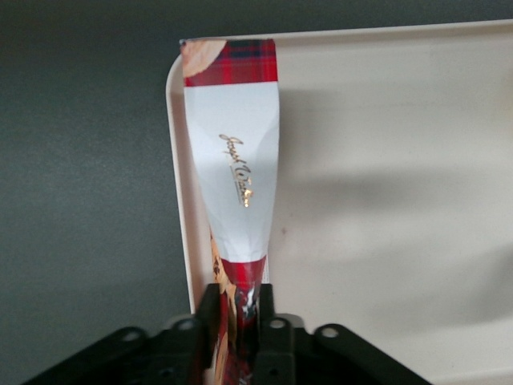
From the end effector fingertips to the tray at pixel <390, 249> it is 12.7 cm.
